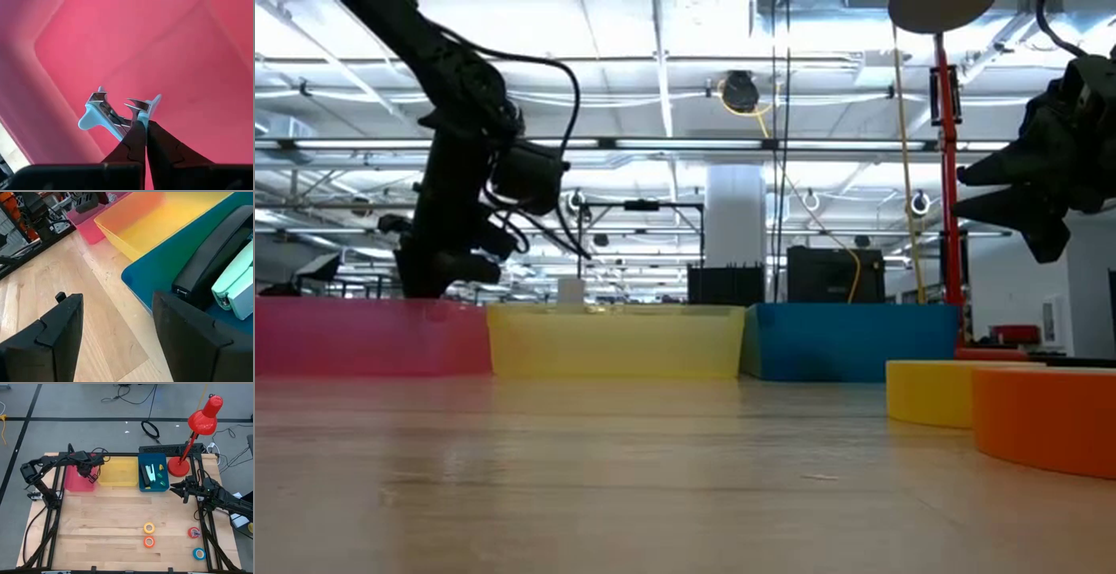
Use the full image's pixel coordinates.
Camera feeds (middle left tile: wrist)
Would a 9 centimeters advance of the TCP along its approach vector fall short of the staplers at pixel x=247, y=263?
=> yes
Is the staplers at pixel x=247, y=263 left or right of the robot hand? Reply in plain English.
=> Hmm, right.
